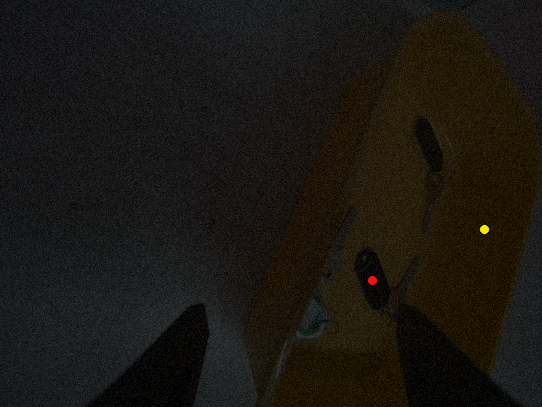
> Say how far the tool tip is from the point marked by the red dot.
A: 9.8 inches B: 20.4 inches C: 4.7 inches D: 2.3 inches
C
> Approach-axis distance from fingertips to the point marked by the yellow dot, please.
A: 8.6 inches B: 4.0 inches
B
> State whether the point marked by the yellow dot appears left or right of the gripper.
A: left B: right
B
